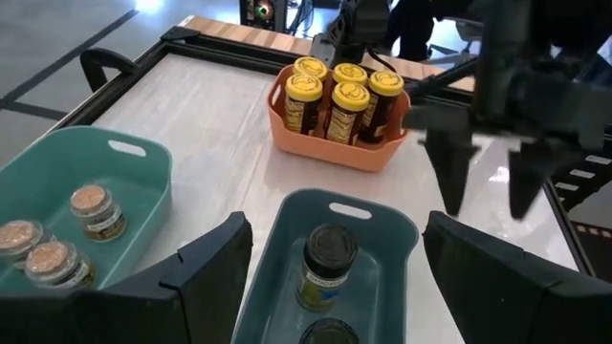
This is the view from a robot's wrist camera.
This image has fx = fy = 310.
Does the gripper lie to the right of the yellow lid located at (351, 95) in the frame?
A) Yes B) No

B

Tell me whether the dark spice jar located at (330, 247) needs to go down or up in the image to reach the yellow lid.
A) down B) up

B

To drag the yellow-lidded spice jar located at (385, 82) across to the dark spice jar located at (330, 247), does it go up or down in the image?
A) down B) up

A

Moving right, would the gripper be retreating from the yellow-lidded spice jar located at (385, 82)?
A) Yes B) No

B

